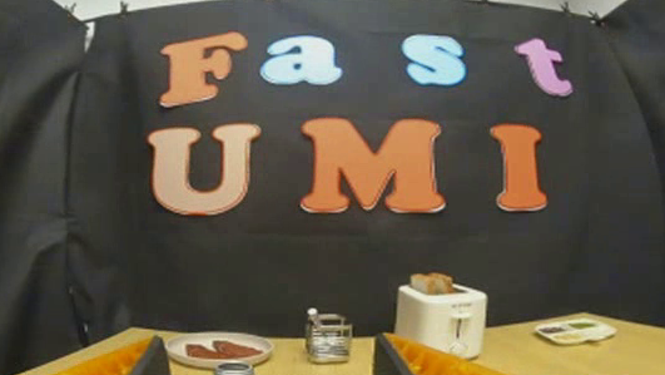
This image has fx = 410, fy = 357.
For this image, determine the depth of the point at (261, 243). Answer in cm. Close to 102 cm.
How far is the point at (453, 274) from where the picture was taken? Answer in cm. Depth: 101 cm.
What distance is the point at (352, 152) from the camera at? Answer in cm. Somewhere near 106 cm.
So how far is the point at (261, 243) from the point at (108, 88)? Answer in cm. The distance is about 71 cm.
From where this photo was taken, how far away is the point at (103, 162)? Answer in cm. Its depth is about 103 cm.
